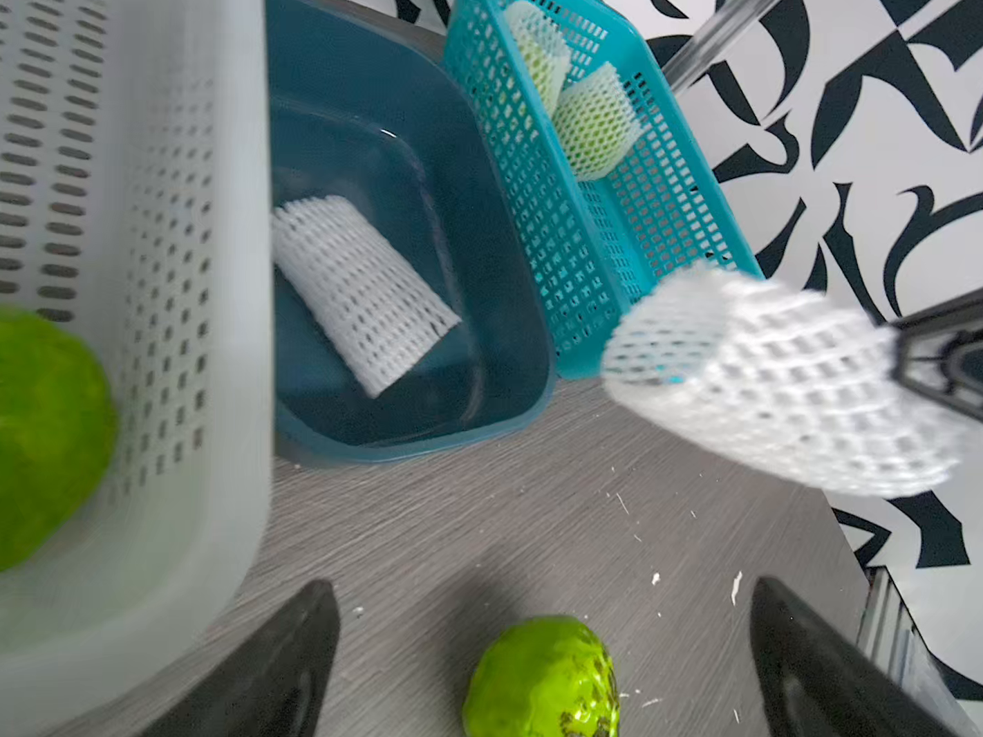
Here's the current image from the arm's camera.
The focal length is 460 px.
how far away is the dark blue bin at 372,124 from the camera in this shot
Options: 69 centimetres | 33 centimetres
33 centimetres
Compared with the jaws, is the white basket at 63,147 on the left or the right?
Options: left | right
left
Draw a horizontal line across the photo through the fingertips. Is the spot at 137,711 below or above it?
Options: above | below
below
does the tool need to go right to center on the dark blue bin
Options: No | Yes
No
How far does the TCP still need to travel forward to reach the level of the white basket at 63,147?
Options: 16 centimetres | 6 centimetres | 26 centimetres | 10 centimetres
16 centimetres
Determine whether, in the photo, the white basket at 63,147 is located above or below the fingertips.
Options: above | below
above
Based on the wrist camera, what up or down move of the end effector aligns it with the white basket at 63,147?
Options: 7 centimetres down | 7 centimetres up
7 centimetres up
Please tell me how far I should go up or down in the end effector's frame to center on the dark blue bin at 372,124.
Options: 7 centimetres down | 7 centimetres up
7 centimetres up
